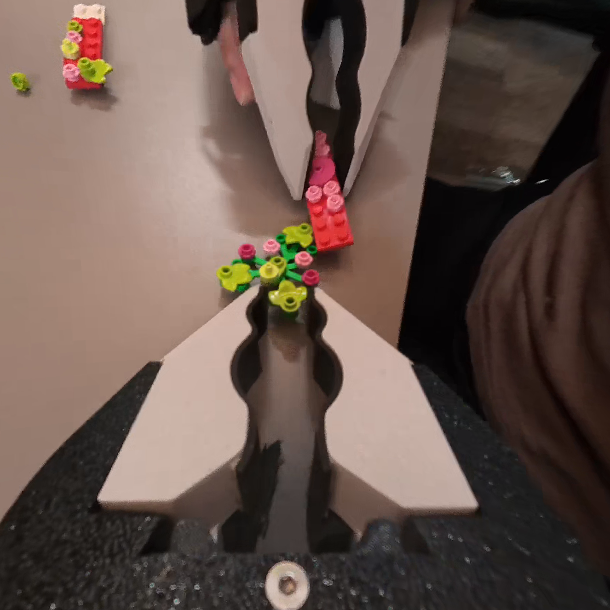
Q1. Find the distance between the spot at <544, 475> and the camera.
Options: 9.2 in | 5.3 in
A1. 9.2 in

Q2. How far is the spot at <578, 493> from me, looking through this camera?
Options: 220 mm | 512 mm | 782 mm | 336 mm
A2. 220 mm

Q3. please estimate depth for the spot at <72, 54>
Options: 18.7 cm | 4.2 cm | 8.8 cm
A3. 18.7 cm

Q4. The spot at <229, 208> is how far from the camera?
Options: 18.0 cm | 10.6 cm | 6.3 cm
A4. 18.0 cm

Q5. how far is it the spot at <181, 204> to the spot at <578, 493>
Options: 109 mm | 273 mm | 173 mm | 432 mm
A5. 273 mm

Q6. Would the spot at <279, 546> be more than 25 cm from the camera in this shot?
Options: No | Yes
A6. No

